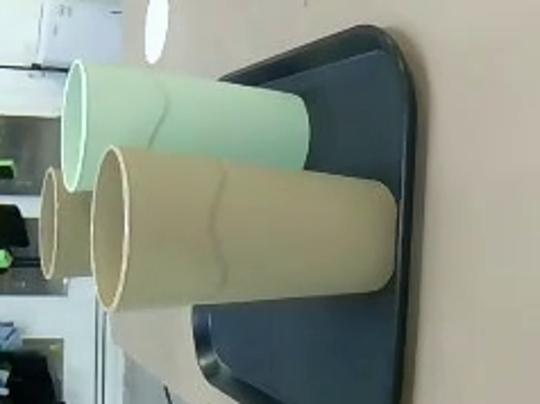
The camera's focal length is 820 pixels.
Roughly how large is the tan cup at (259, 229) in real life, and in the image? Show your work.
Actual size ≈ 16.9 cm
Edges: (91, 229), (395, 229)
Size in the image = 395 - 91 = 304 px
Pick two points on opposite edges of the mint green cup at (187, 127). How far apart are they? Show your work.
Actual size ≈ 17.0 cm
Edges: (62, 127), (309, 127)
Size in the image = 309 - 62 = 247 px
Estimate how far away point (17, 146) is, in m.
4.030
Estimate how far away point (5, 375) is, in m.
4.013
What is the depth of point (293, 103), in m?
0.551
